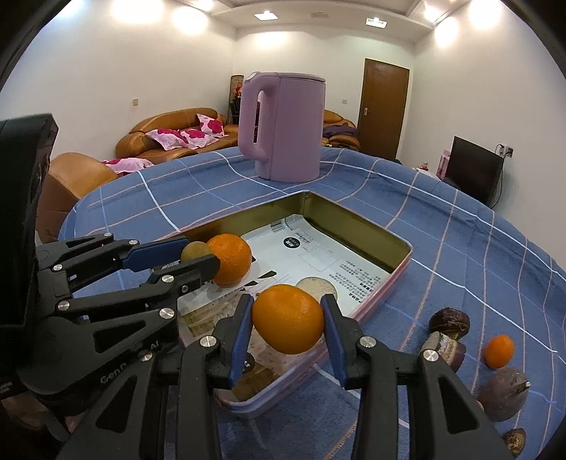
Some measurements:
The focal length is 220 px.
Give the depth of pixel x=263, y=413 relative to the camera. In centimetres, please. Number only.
10.7
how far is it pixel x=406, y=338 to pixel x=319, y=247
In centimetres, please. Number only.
13.7
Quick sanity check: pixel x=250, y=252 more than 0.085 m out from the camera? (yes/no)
Yes.
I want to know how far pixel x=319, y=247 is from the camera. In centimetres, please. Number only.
24.5
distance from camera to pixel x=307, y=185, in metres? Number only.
0.391
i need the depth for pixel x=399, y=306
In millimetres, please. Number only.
182
